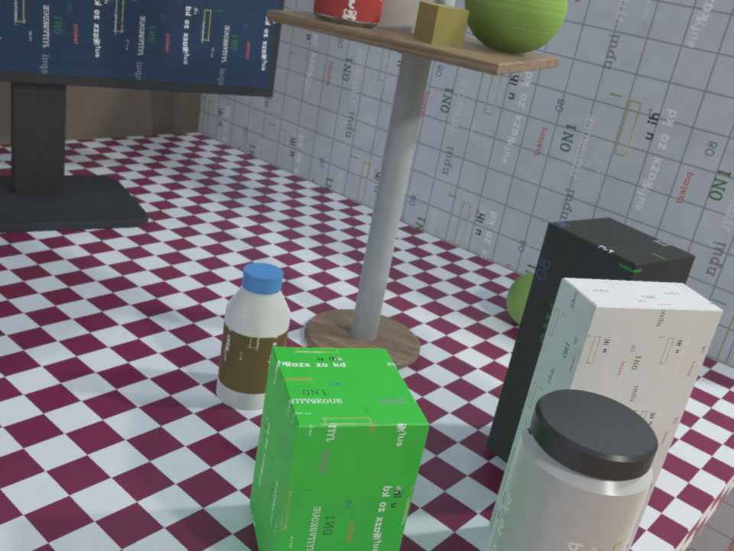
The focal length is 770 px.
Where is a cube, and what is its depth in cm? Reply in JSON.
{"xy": [440, 24], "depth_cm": 56.4}
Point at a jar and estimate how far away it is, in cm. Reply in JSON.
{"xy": [576, 476], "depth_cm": 37.7}
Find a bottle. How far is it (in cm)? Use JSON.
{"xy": [251, 336], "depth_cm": 57.6}
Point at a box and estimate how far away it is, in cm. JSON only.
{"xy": [335, 451], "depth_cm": 40.1}
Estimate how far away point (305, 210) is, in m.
1.073
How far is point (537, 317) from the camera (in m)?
0.556
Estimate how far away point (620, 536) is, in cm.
39.0
